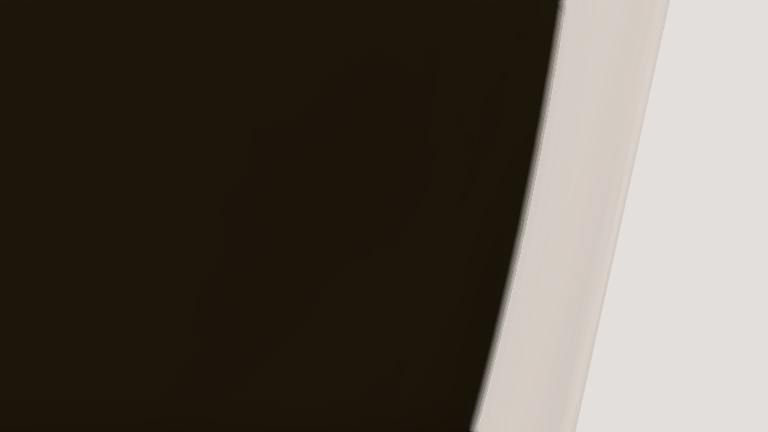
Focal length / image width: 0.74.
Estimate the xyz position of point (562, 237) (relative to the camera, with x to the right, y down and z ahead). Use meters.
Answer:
(0.010, 0.001, 0.034)

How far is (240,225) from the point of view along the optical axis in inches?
6.74

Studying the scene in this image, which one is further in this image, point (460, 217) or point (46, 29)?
point (460, 217)

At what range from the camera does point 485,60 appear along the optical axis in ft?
1.242

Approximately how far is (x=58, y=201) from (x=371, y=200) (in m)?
0.152

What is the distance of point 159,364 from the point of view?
15.1 centimetres

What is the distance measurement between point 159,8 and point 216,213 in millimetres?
56

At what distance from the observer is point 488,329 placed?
585mm

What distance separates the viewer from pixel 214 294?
166mm

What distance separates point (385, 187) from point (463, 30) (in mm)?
117

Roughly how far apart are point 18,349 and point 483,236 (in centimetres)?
39.6

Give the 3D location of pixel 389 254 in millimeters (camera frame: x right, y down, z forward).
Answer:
(3, 19, 288)

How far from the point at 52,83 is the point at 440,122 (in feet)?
0.764

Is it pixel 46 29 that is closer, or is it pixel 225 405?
pixel 46 29

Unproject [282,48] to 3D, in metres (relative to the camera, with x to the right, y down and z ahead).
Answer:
(-0.031, -0.050, 0.173)

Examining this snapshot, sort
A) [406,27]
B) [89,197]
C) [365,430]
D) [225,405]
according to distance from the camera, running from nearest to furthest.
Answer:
[89,197]
[225,405]
[406,27]
[365,430]

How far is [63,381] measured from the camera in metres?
0.125

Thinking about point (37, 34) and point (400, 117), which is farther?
point (400, 117)

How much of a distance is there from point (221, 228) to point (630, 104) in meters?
0.111

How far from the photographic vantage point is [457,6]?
308 millimetres

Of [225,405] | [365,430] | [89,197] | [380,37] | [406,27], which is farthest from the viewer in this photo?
[365,430]

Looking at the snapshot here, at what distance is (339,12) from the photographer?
7.83 inches

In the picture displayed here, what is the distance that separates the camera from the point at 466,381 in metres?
0.534
